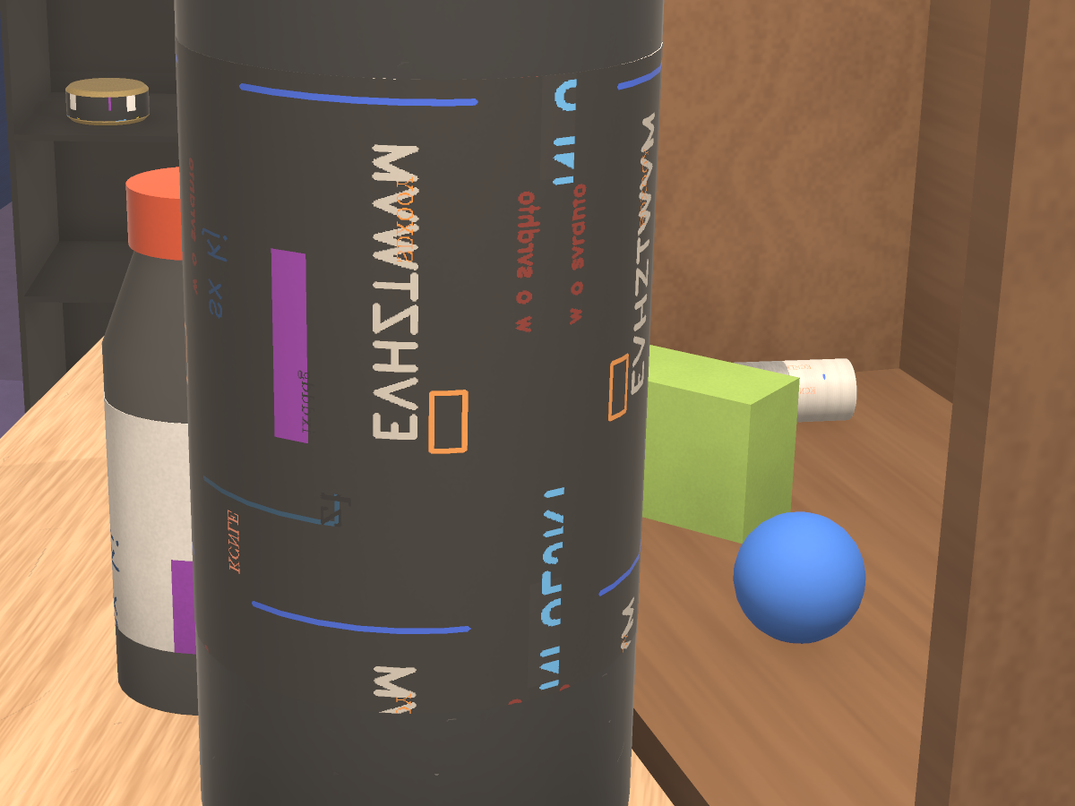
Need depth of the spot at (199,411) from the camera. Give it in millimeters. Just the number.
382

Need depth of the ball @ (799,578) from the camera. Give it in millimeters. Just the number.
460

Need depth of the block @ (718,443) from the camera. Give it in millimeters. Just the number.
526

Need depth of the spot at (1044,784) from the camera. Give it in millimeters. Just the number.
317

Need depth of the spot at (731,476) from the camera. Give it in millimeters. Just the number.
527

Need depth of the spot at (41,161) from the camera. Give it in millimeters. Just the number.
2250

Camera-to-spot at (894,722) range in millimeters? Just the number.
442

